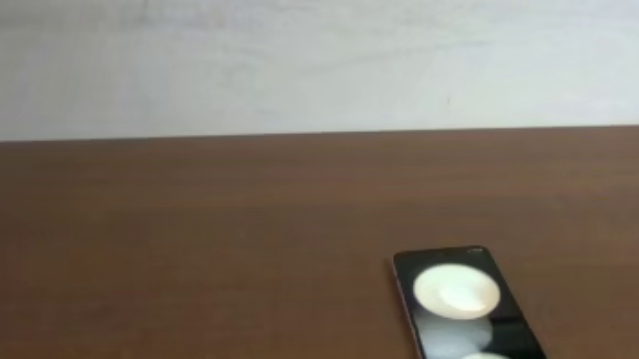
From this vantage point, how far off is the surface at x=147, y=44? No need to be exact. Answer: From the viewpoint of this photo, the surface at x=147, y=44 is 24 inches away.
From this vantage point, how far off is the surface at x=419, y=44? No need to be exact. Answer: From the viewpoint of this photo, the surface at x=419, y=44 is 23 inches away.
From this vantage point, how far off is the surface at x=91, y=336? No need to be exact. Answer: From the viewpoint of this photo, the surface at x=91, y=336 is 15 inches away.
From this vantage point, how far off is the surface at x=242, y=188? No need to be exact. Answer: From the viewpoint of this photo, the surface at x=242, y=188 is 21 inches away.
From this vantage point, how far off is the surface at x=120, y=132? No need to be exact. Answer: From the viewpoint of this photo, the surface at x=120, y=132 is 25 inches away.
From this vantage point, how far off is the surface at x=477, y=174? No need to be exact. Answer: From the viewpoint of this photo, the surface at x=477, y=174 is 21 inches away.
